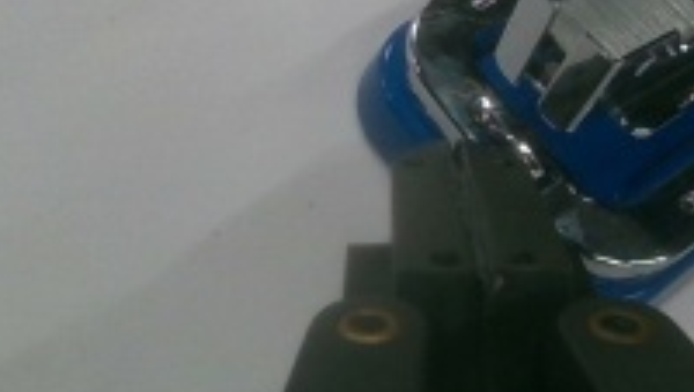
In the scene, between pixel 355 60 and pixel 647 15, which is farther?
pixel 355 60

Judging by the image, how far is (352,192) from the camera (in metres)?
0.11

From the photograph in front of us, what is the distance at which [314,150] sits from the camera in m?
0.12

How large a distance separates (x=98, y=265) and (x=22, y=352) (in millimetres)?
14

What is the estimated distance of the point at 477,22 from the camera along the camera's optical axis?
10.7 centimetres

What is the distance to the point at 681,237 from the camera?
100 mm

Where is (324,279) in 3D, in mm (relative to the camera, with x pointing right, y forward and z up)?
(-3, 105, -11)

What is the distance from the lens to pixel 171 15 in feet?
0.40

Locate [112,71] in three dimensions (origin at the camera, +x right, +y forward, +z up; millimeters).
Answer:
(-36, 116, 19)

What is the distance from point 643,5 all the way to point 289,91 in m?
0.05

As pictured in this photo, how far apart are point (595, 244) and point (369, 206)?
33mm

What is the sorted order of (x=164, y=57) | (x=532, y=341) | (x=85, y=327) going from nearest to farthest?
(x=532, y=341), (x=85, y=327), (x=164, y=57)

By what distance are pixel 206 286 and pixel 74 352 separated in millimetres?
18

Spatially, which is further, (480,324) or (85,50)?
(85,50)

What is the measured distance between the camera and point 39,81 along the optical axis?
0.11 m

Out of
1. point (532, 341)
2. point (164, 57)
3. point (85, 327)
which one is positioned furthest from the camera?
point (164, 57)

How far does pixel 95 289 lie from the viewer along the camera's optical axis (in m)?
0.10

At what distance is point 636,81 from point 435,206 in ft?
0.11

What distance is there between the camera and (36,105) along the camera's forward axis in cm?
11.1

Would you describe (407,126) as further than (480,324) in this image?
Yes

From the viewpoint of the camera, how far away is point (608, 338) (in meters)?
0.06

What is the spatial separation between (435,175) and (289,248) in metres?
0.03

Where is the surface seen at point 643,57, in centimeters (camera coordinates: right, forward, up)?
(3.5, 8.6, 1.6)
